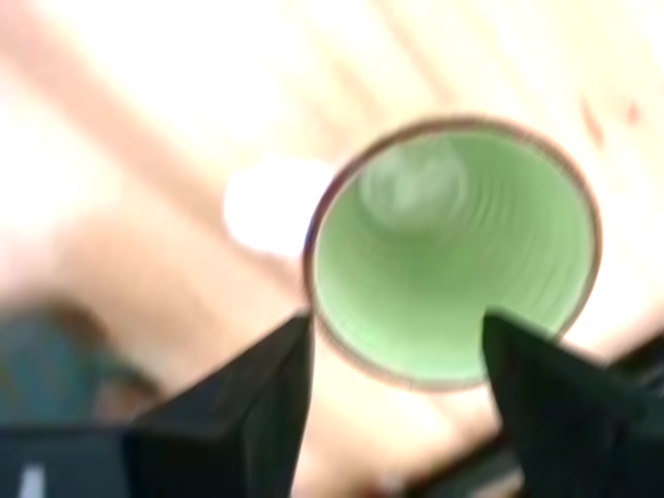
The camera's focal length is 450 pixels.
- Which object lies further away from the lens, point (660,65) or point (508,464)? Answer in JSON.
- {"value": "point (508,464)"}
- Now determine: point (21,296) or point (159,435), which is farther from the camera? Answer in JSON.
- {"value": "point (21,296)"}
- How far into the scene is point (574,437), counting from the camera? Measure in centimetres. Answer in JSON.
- {"value_cm": 6.6}
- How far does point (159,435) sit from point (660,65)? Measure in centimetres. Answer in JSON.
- {"value_cm": 25.1}
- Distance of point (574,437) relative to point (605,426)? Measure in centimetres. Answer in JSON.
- {"value_cm": 0.9}
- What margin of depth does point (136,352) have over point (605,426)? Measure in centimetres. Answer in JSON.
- {"value_cm": 21.9}
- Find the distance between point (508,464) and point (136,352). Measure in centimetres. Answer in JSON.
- {"value_cm": 24.3}
